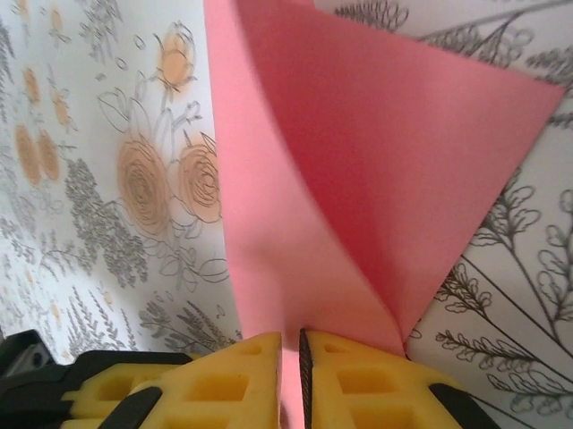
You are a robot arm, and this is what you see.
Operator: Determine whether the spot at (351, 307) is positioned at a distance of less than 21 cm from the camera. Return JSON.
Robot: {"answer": true}
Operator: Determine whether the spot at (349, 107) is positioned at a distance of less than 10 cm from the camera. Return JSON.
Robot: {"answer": true}
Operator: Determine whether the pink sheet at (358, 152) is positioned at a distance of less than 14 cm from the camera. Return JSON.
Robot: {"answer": true}
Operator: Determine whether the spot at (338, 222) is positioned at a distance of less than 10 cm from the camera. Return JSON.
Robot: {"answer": true}
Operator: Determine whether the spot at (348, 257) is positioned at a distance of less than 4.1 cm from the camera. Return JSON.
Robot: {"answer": false}
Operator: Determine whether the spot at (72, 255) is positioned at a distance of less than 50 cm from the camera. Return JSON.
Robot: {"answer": true}
